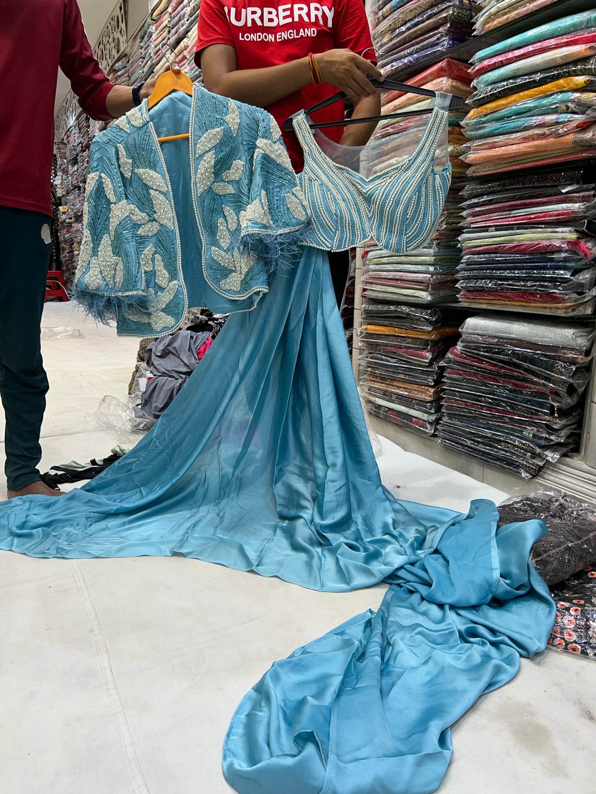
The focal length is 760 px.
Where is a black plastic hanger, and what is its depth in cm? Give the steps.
Position in the image: (363, 120)
Edge pixels: (283, 122), (460, 97)
Size in the image = √((460 − 283)² + (122 − 97)²) = 179 px
True size ≈ 40.5 cm
Depth = focal length × true size ÷ size in the image = 760 × 40.5 ÷ 179 = 172.0 cm
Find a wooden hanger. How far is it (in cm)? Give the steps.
Position in the image: (169, 87)
Edge pixels: (169, 140), (171, 47)
Size in the image = √((171 − 169)² + (140 − 47)²) = 93 px
True size ≈ 20.6 cm
Depth = focal length × true size ÷ size in the image = 760 × 20.6 ÷ 93 = 168.3 cm
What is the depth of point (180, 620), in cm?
146.7
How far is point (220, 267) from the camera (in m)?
1.713
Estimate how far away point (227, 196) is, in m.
1.697
